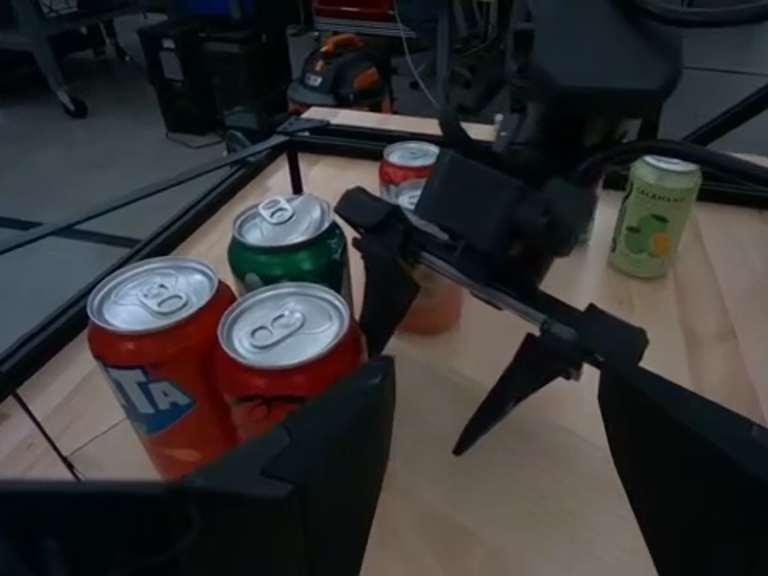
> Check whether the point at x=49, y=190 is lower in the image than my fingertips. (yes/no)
No
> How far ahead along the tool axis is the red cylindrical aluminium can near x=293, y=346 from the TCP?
About 9.9 centimetres
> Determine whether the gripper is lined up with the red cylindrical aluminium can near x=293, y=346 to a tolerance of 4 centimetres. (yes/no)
No
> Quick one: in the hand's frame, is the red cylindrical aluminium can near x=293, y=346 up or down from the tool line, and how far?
Down by 4.0 centimetres
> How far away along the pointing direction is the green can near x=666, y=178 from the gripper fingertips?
About 38.6 centimetres
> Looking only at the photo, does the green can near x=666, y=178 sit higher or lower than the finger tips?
Higher
